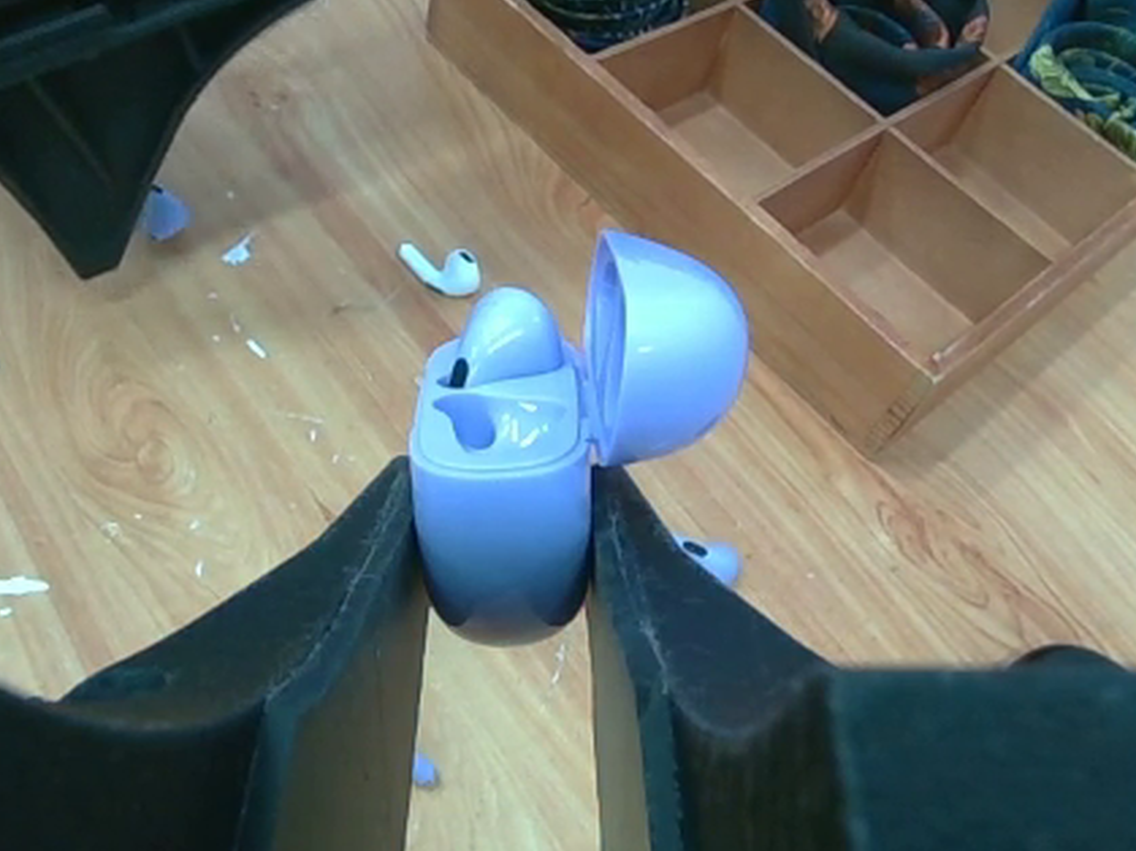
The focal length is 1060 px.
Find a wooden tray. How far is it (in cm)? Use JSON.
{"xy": [893, 247], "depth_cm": 42.8}
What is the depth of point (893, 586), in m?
0.340
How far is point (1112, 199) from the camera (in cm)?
43.6
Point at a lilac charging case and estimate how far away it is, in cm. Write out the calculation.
Position in the image: (505, 451)
Endpoints: (428, 583), (678, 252)
Apparent size = √((678 − 428)² + (583 − 252)²) = 415 px
Actual size ≈ 4.7 cm
Distance from the camera = focal length × actual size ÷ apparent size = 1060 × 4.7 ÷ 415 = 12.0 cm
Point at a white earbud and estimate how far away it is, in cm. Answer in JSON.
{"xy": [459, 277], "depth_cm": 37.1}
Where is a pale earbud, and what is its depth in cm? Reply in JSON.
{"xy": [513, 342], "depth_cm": 13.3}
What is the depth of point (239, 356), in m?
0.343
